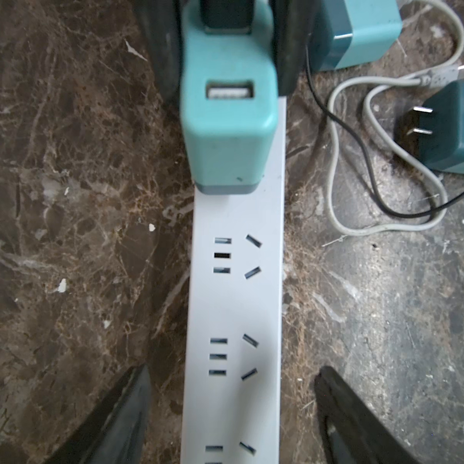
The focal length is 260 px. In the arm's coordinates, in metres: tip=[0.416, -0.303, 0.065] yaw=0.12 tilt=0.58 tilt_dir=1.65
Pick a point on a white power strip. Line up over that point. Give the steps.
White power strip: at (236, 289)
Going straight down, the gripper lands at: (229, 358)
Gap right in the picture ≈ 0.003 m
Gap up in the picture ≈ 0.028 m
Picture right, in the arm's axes = (cos(yaw), sin(yaw)) = (cos(0.12), sin(0.12)) = (0.993, 0.120)
Picture up, in the arm's axes = (-sin(yaw), cos(yaw)) = (-0.120, 0.993)
Move = gap right × picture right + gap up × picture up = 0.003 × (0.993, 0.120) + 0.028 × (-0.120, 0.993) = (0.000, 0.028) m
Goal = tip + move = (0.416, -0.303) + (0.000, 0.028) = (0.416, -0.275) m
Length of the move = √(0.000² + 0.028²) = 0.028 m
Lined up before the move (within 0.02 m)? 0.028 ≥ 0.02, so no
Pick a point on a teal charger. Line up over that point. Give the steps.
Teal charger: at (228, 132)
Going straight down, the gripper lands at: (229, 358)
Gap right in the picture ≈ -0.002 m
Gap up in the picture ≈ 0.070 m
Picture right, in the arm's axes = (cos(yaw), sin(yaw)) = (cos(0.12), sin(0.12)) = (0.993, 0.120)
Picture up, in the arm's axes = (-sin(yaw), cos(yaw)) = (-0.120, 0.993)
Move = gap right × picture right + gap up × picture up = -0.002 × (0.993, 0.120) + 0.070 × (-0.120, 0.993) = (-0.010, 0.069) m
Goal = tip + move = (0.416, -0.303) + (-0.010, 0.069) = (0.406, -0.234) m
Length of the move = √((-0.010)² + 0.069²) = 0.070 m
Lined up before the move (within 0.02 m)? 0.070 ≥ 0.02, so no
